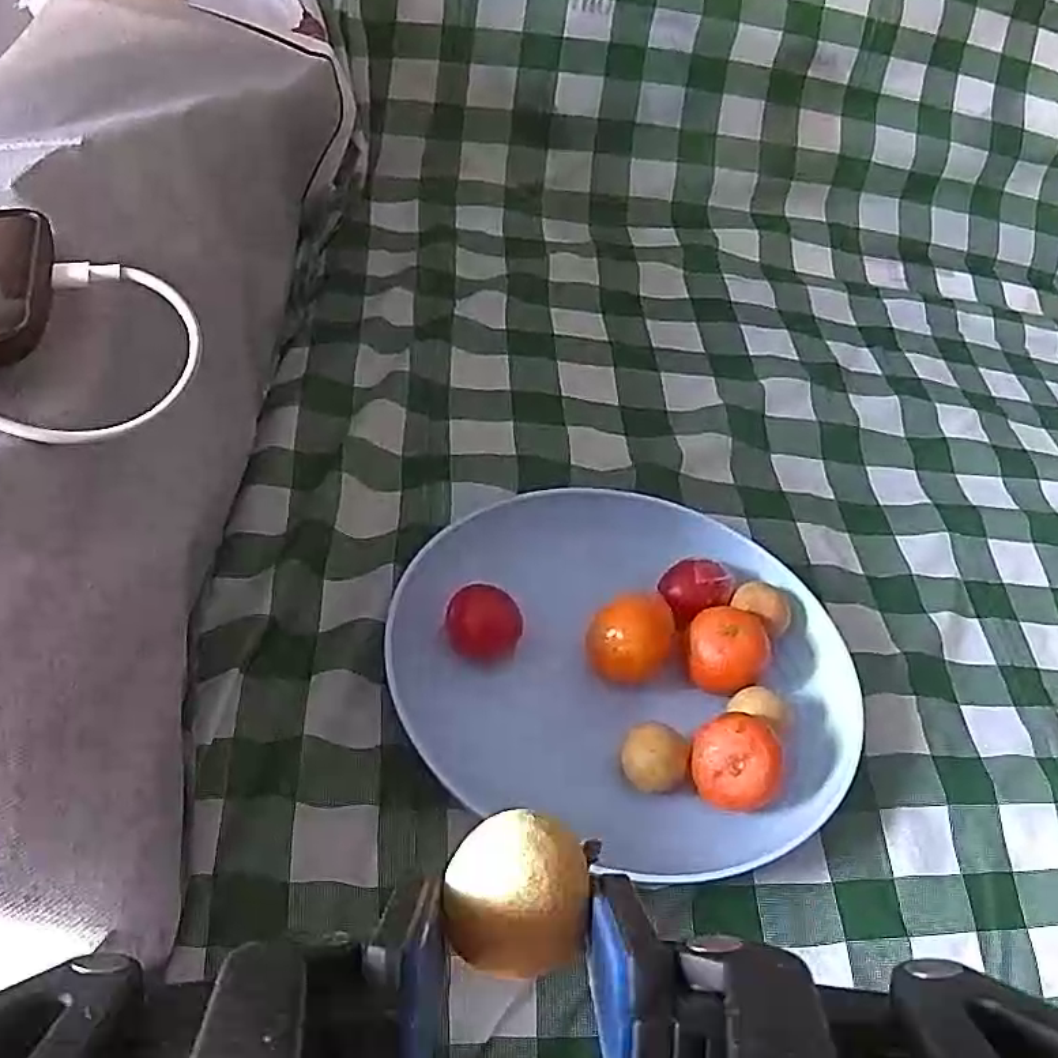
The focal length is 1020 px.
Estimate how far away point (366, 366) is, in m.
0.509
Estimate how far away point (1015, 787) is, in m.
0.400
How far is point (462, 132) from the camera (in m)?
0.626
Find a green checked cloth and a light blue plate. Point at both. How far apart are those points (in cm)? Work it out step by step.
Green checked cloth: at (885, 164), depth ≈ 64.7 cm
Light blue plate: at (530, 729), depth ≈ 38.3 cm
Gap across the image ≈ 46.7 cm
Depth gap = 64.7 − 38.3 = 26.4 cm
Straight-line distance = √(gap across the image² + depth gap²) = √(46.7² + 26.4²) = 53.6 cm
